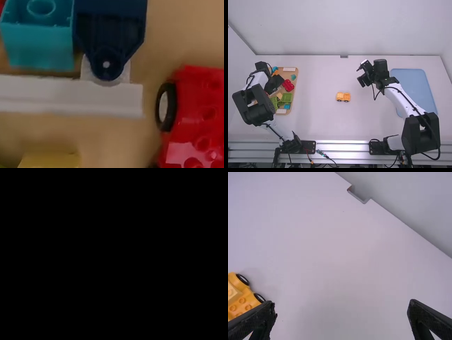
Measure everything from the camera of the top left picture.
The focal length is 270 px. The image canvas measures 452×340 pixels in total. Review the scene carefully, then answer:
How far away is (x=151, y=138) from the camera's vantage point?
0.541 ft

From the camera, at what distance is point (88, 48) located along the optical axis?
0.393ft

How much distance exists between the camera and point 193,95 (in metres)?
0.134

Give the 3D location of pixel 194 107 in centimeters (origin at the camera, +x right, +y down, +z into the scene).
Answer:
(4.1, 1.2, 13.2)

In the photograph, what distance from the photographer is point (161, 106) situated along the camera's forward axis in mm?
149

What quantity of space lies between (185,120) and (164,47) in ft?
0.155

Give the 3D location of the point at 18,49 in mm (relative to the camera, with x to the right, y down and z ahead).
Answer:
(-45, -16, 128)

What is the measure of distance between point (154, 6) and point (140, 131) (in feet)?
0.243

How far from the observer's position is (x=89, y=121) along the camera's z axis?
0.160 metres

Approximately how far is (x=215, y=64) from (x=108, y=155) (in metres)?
0.085

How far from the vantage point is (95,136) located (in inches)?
6.36

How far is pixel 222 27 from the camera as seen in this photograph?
158 mm

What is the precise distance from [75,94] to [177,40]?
0.074 meters

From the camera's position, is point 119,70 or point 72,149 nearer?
point 119,70

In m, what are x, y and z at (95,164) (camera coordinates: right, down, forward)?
(-0.010, 0.050, 0.163)

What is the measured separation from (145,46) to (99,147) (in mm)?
67

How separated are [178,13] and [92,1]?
0.058 m

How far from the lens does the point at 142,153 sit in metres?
0.166

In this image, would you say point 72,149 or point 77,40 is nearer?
point 77,40

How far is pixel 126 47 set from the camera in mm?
122

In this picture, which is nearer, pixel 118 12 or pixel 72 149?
pixel 118 12
